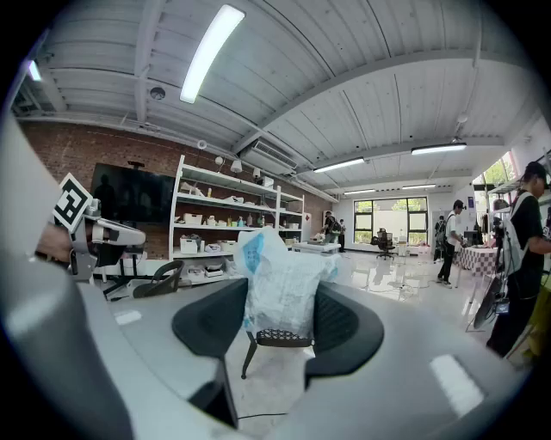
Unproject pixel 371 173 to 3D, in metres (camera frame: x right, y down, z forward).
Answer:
(2.926, -1.359, 3.435)

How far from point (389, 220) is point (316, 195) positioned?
3.334 m

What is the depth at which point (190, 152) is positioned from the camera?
2.087 metres

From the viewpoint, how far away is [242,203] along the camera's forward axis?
7.508ft

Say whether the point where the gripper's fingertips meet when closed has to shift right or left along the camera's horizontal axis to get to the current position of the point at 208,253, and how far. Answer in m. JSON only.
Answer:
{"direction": "left", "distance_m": 1.048}

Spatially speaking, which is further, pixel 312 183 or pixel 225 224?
pixel 312 183

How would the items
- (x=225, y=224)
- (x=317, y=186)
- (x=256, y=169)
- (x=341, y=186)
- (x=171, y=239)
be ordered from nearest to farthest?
(x=171, y=239), (x=225, y=224), (x=256, y=169), (x=341, y=186), (x=317, y=186)

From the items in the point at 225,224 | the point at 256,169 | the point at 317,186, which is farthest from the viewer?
the point at 317,186

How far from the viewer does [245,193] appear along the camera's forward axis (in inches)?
116.31

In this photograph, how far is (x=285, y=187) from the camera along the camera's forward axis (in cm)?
397.0

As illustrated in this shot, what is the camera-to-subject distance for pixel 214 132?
2.199 meters

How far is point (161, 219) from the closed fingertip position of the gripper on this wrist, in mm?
2402

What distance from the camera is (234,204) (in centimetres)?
214.0

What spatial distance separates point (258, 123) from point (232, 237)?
92.07 inches

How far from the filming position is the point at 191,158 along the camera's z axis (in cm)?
211.1

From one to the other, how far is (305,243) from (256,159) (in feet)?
6.850

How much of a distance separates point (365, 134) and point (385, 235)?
3.945 meters

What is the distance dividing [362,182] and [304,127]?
313.4 centimetres

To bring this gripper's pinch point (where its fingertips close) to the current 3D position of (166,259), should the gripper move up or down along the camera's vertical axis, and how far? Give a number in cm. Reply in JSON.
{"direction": "down", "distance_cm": 69.5}

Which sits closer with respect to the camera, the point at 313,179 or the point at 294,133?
the point at 294,133

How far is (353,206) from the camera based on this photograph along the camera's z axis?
553.9 cm

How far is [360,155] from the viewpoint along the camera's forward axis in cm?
249.0

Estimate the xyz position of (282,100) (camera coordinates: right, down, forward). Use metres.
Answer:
(0.067, -1.684, 1.496)

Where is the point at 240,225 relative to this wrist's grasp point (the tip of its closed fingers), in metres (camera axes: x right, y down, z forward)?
(-0.673, 0.114, 2.184)

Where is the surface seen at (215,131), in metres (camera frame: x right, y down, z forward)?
(-1.252, -1.698, 2.176)

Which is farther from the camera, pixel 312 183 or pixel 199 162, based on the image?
pixel 312 183

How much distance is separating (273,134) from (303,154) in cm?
98.2
